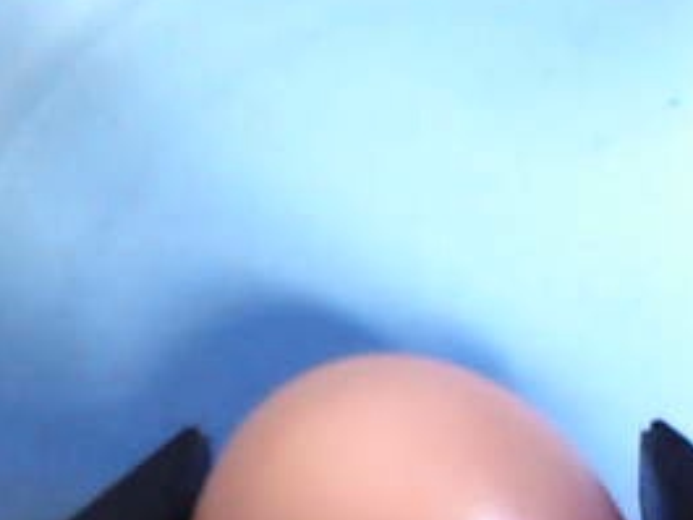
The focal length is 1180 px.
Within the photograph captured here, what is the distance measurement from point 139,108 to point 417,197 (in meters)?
0.04

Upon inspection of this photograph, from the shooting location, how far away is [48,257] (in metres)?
0.16

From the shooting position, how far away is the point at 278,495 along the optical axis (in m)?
0.10

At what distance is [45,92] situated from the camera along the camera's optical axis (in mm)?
162

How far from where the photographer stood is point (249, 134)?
0.17 meters

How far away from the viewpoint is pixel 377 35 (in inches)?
6.60

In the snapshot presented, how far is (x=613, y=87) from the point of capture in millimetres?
170

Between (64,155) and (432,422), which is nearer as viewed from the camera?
(432,422)

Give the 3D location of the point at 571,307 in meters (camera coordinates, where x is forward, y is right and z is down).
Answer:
(0.165, 0.031, 0.007)

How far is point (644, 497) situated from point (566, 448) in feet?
0.04

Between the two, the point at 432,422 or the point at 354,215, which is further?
the point at 354,215

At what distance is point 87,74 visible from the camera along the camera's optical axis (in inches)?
6.41

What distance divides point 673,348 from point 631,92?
1.48 inches

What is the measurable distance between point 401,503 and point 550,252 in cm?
7.4

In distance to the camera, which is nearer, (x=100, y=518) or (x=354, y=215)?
(x=100, y=518)

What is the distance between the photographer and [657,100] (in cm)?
17.0

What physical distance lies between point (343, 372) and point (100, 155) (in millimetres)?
64

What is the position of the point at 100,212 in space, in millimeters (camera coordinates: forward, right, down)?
(161, -32, -6)

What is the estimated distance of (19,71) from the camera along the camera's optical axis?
0.16 metres

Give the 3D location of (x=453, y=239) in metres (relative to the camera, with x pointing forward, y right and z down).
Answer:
(0.164, 0.015, -0.003)

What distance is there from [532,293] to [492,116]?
0.03 metres
